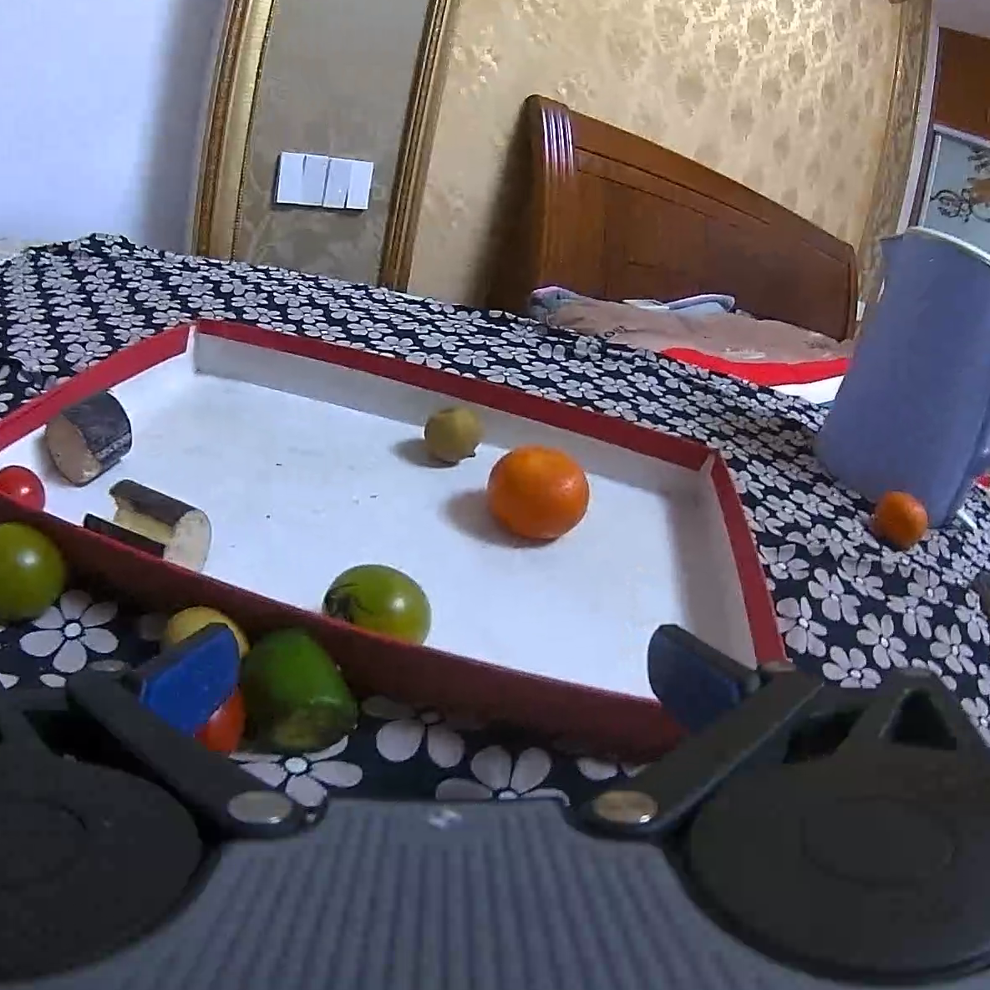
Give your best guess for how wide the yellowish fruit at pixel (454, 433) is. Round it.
Around 0.03 m.

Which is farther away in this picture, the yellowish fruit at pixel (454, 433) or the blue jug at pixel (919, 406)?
The blue jug.

